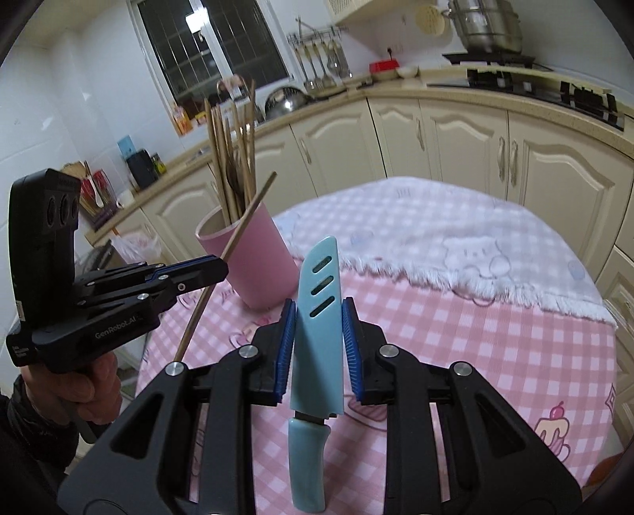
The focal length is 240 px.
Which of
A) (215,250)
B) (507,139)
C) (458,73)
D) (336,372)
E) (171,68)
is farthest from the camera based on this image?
(171,68)

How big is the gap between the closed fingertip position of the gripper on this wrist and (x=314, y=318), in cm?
1.7

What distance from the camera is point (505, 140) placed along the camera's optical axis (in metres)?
0.51

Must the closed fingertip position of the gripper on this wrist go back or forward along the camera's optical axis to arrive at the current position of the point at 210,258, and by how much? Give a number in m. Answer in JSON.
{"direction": "forward", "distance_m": 0.041}

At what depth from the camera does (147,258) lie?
1014mm

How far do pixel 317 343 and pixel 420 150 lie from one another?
3.482ft

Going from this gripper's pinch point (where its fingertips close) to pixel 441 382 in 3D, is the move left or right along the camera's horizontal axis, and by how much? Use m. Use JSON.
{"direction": "right", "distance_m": 0.040}

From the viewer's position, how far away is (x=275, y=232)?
26.0 cm

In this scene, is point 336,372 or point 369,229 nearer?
point 336,372

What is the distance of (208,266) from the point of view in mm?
161

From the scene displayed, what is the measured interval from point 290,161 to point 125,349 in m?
1.13

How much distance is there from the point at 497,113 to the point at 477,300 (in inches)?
24.74

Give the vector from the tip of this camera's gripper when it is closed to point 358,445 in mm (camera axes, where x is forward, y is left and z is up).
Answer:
(3, -28, -111)

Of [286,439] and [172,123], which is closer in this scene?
[286,439]

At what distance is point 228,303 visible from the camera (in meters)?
0.30

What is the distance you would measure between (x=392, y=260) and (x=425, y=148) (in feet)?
2.82

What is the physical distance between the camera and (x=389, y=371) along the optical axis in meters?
0.07

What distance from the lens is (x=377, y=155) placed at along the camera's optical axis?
51.18 inches

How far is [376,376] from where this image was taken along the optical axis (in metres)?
0.07

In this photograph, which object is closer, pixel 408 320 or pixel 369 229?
pixel 408 320

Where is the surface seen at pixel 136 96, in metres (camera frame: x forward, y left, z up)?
(1.069, 1.230, 0.998)

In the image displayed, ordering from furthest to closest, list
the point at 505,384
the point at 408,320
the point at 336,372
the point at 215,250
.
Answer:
the point at 215,250 → the point at 408,320 → the point at 505,384 → the point at 336,372

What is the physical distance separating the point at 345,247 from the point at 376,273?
63mm

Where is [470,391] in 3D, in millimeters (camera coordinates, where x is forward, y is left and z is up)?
(54, -46, -45)

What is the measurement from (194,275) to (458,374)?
159 millimetres

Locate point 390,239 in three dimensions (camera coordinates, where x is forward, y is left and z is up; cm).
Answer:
(29.1, -8.7, 0.6)

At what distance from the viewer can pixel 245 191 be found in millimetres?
263
